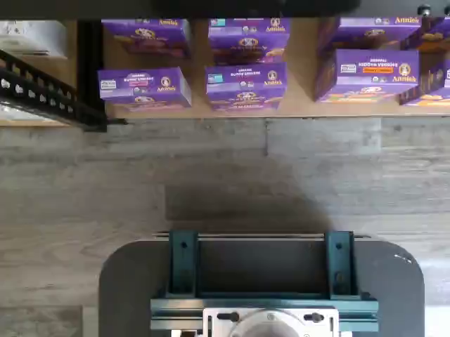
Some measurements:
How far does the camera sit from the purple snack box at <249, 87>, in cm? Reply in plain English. 71.7 centimeters.
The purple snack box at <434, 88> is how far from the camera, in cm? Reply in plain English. It's 75.1 centimeters away.
